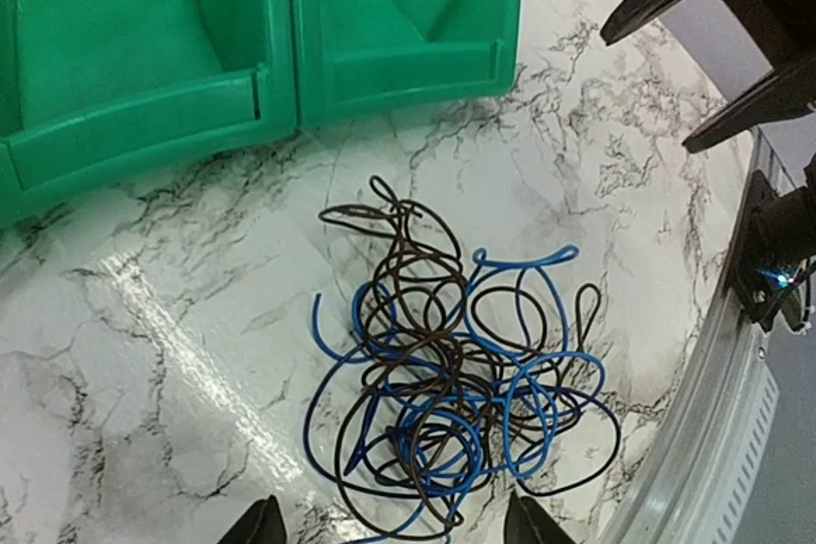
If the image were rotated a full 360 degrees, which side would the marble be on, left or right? Left.
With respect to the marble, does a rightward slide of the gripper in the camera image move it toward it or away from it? Away from it.
